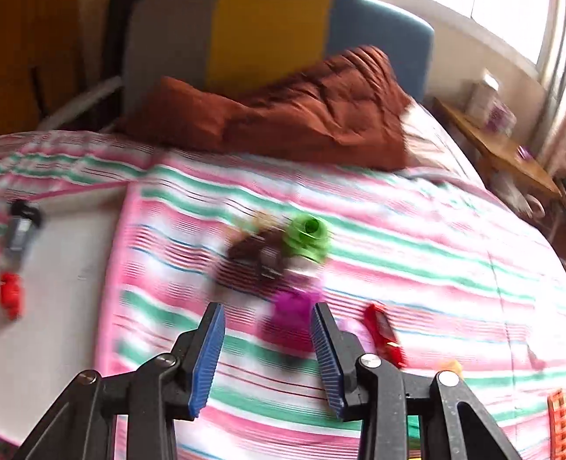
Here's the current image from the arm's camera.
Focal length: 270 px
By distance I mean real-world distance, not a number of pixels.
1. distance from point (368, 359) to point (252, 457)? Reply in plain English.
Just about 6 in.
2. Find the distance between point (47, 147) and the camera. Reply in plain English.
Estimated at 15 in.
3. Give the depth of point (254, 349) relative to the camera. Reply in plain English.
Roughly 8 in.
